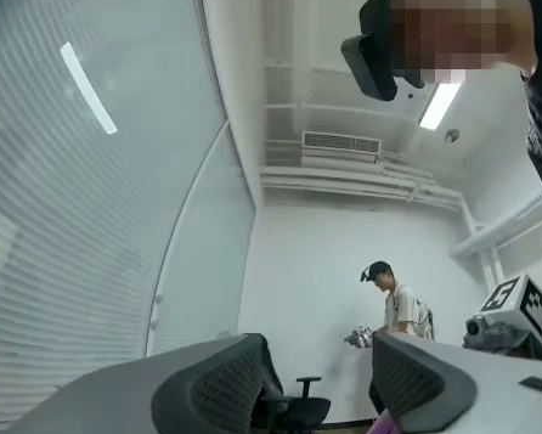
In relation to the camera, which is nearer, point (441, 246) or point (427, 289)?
point (427, 289)

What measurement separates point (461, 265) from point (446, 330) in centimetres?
100.2

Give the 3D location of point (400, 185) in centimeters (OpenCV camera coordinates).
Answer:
(160.1, -45.9, 195.6)

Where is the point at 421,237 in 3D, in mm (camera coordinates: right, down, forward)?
(2005, 224, 1935)

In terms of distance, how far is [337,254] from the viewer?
193.5 cm

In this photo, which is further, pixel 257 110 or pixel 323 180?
pixel 323 180

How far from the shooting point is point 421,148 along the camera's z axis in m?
1.866

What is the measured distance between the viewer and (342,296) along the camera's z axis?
1.671 meters

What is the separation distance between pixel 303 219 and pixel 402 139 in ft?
5.724

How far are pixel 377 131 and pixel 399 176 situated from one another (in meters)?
0.662

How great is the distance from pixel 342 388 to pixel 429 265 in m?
1.822

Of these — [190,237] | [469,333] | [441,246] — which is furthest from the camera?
[441,246]

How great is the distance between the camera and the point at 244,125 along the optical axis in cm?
164.7

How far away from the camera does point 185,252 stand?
0.921 m

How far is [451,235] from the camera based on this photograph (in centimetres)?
189.0

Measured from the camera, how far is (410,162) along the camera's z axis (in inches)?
80.66

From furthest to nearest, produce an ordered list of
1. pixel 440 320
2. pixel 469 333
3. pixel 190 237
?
1. pixel 440 320
2. pixel 190 237
3. pixel 469 333

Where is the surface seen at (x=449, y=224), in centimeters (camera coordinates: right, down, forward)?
(269.9, 1.2, 199.6)

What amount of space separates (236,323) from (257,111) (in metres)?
2.115

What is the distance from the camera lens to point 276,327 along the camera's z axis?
1557 mm

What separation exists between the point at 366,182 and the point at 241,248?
65.86 inches

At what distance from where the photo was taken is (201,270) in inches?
41.74

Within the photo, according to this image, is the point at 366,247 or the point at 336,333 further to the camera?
the point at 366,247
